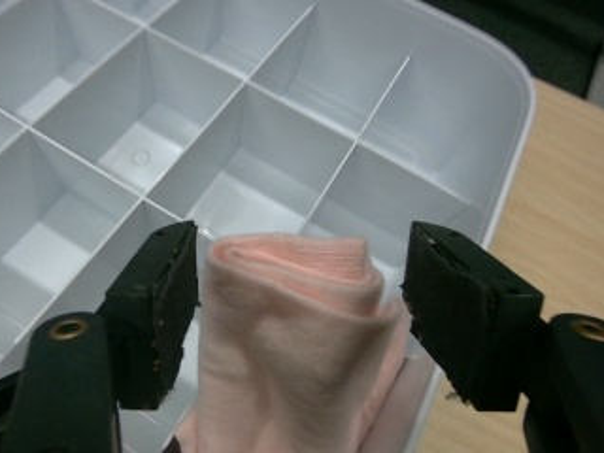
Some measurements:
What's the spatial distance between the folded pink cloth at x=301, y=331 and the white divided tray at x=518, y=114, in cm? approx. 15.3 centimeters
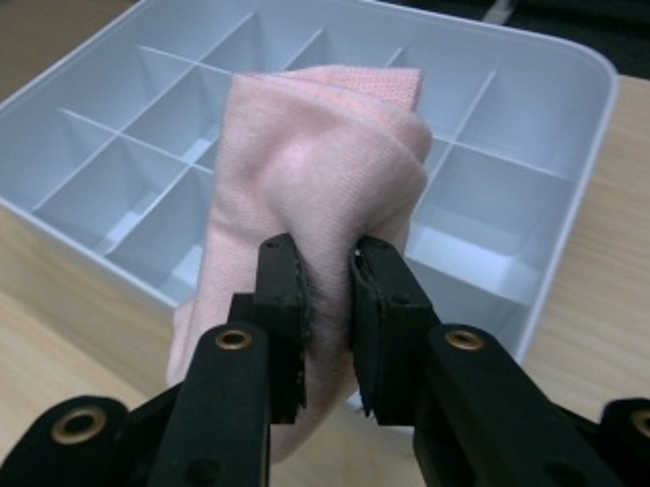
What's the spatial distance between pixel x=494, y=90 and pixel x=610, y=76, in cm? approx. 6.2 centimeters
